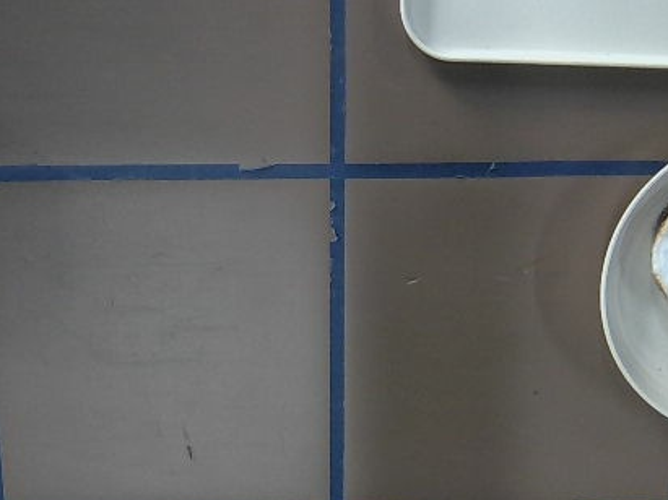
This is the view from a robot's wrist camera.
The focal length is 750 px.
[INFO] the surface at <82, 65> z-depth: 482 millimetres.
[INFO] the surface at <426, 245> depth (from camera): 500 millimetres.
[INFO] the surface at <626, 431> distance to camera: 519 millimetres.
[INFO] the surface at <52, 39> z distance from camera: 479 millimetres.
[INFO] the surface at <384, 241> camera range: 499 millimetres.
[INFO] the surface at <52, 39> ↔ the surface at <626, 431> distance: 462 millimetres.
